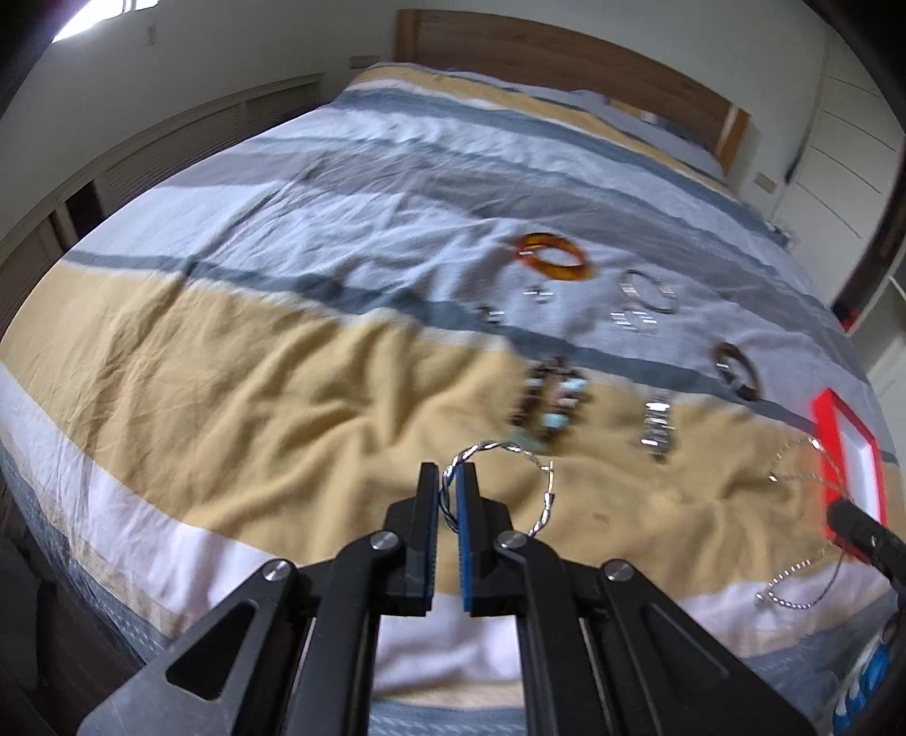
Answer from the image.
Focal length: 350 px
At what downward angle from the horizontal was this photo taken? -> 51°
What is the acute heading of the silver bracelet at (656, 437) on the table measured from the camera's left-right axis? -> 64°
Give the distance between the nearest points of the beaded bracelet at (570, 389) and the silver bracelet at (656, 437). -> 5.4 cm
